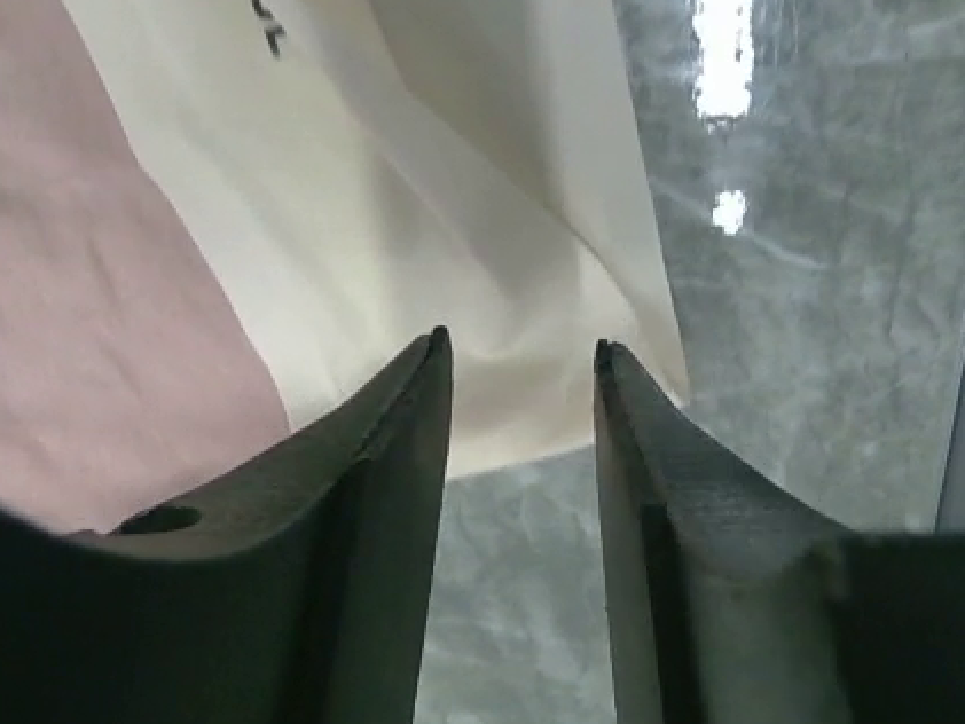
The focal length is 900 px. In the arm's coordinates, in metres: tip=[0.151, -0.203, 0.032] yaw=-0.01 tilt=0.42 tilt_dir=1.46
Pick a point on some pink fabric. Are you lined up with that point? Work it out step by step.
Pink fabric: at (40, 349)
Going straight down, the gripper lands at: (523, 285)
Error right in the picture ≈ -0.095 m
Error up in the picture ≈ -0.012 m
Picture right, in the arm's axes = (cos(yaw), sin(yaw)) = (cos(-0.01), sin(-0.01)) = (1.000, -0.010)
Picture up, in the arm's axes = (-sin(yaw), cos(yaw)) = (0.010, 1.000)
Move = error right × picture right + error up × picture up = -0.095 × (1.000, -0.010) + (-0.012) × (0.010, 1.000) = (-0.095, -0.011) m
Target = tip + move = (0.151, -0.203) + (-0.095, -0.011) = (0.056, -0.214) m
Distance to move = √((-0.095)² + (-0.011)²) = 0.096 m
Lined up (within 0.02 m)? 0.096 ≥ 0.02, so no
